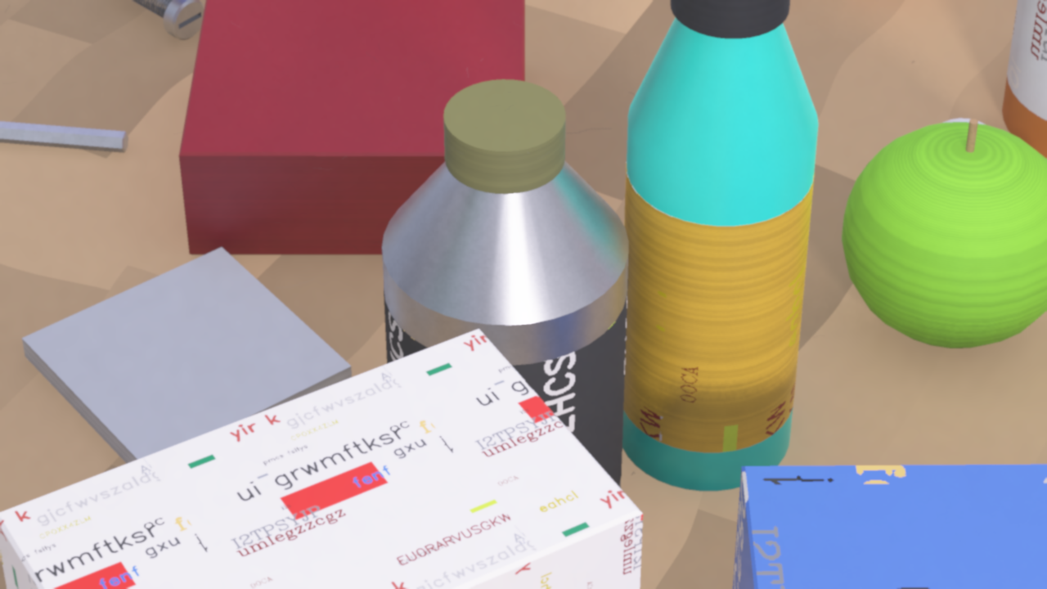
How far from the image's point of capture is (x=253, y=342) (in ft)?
2.511

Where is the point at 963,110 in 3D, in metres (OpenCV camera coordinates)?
(0.147, -0.061, 0.866)

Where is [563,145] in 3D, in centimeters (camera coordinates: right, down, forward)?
(1.0, -3.7, 63.8)

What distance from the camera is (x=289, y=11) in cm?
84.1

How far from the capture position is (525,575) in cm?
49.1

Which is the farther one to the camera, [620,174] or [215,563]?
[620,174]

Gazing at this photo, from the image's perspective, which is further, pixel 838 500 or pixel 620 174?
pixel 620 174

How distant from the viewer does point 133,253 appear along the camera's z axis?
809 mm

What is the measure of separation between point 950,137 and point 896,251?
39mm

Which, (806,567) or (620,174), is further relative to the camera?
(620,174)

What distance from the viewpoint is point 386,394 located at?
0.524 m

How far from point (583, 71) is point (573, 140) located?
0.129 feet

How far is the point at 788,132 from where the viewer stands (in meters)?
0.659

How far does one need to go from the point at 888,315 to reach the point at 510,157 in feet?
0.568

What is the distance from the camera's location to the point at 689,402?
0.707 m

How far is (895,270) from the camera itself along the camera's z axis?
0.742m

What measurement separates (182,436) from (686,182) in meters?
0.171

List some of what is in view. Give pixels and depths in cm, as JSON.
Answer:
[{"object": "box", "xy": [327, 114], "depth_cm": 79.7}]
